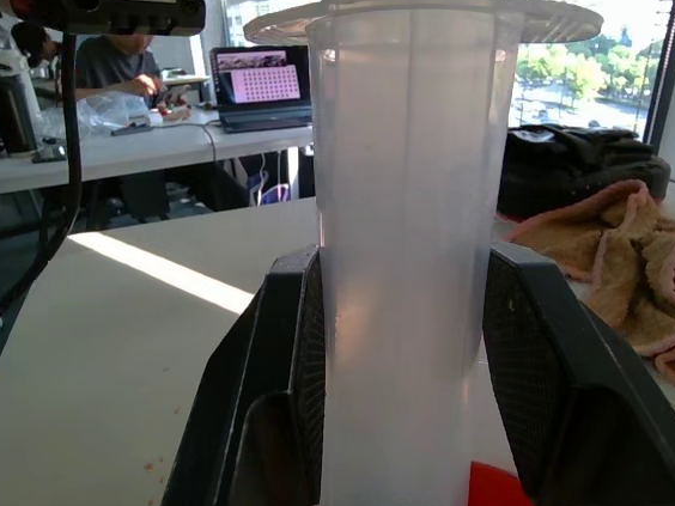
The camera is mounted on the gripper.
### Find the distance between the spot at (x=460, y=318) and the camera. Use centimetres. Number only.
8.7

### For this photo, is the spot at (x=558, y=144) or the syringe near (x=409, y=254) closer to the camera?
syringe near (x=409, y=254)

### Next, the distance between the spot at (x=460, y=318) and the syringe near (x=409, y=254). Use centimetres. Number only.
1.7

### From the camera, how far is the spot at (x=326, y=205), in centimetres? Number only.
8.7

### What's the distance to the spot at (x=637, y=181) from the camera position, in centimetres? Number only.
47.6

